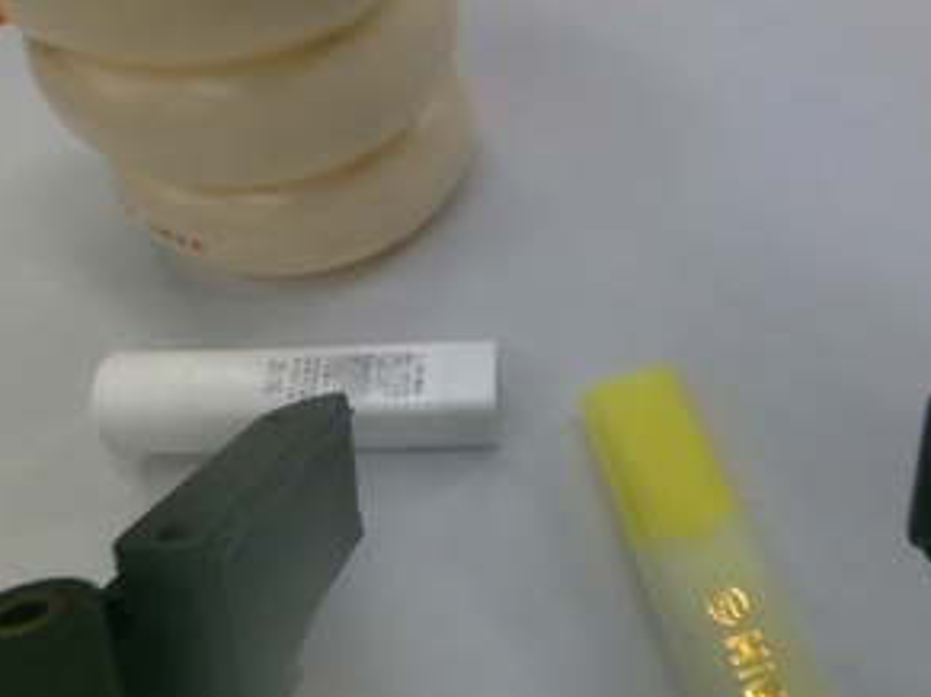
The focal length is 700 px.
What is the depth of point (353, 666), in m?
0.141
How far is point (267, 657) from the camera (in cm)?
7.2
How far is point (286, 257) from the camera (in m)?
0.180
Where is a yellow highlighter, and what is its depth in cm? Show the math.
Location: (705, 561)
Opposite edges: (649, 610), (759, 559)
Apparent span = √((759 - 649)² + (610 - 559)²) = 121 px
True span ≈ 2.7 cm
Distance from the camera = focal length · true span / apparent span = 700 · 2.7 / 121 = 15.6 cm
